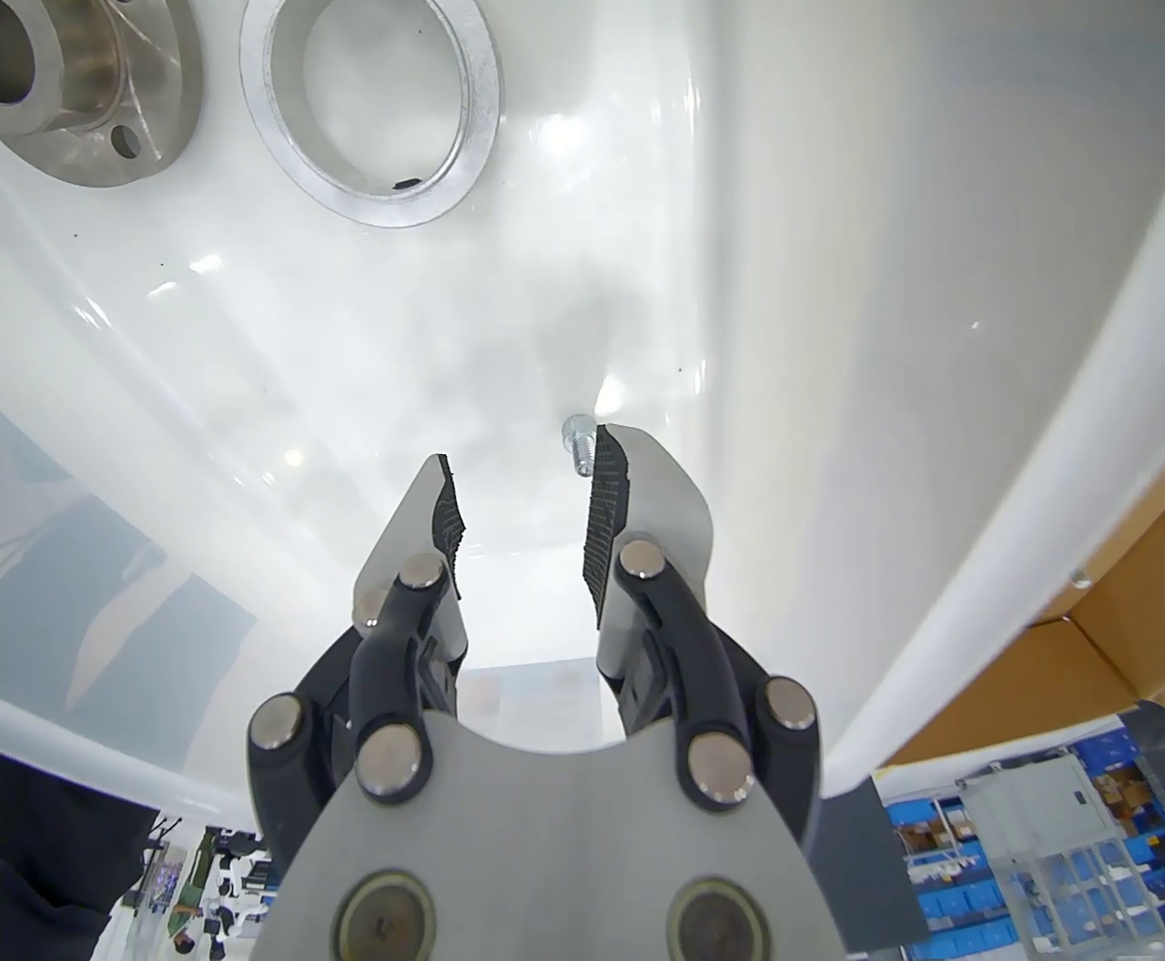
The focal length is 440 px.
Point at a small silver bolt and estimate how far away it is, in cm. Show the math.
Location: (579, 447)
Edges: (579, 414), (579, 475)
Apparent size = 475 - 414 = 61 px
Physical size ≈ 2.1 cm
Distance = focal length · physical size / apparent size = 440 · 2.1 / 61 = 15.1 cm
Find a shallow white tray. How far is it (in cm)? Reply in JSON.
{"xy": [819, 364], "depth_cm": 13.4}
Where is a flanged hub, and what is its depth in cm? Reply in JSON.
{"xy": [100, 110], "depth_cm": 7.9}
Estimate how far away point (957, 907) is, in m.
4.017
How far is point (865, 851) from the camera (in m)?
0.676
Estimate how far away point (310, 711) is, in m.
0.068
